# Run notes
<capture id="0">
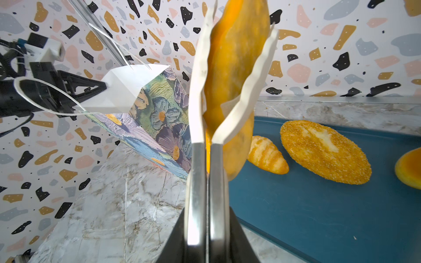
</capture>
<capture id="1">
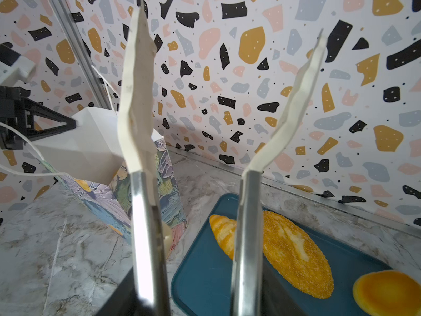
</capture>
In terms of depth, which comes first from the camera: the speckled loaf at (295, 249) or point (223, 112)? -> The speckled loaf at (295, 249), I think.
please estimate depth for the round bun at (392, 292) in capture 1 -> Estimated at 31 cm.
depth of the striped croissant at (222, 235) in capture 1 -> The camera is 39 cm from the striped croissant at (222, 235) in capture 1.
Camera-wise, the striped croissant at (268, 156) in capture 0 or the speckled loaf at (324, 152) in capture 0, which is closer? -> The speckled loaf, I think.
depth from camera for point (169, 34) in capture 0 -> I'd estimate 50 cm.
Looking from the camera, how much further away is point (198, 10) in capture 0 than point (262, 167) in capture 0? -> 7 cm.
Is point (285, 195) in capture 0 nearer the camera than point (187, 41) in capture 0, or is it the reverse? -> Point (285, 195) in capture 0 sits closer.
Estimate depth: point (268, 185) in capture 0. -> Maybe 33 cm.
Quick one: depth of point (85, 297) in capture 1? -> Depth: 35 cm.
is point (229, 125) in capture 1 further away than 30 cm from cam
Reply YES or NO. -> YES
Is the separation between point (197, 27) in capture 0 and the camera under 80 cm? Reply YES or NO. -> YES
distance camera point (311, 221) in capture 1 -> Maybe 45 cm.
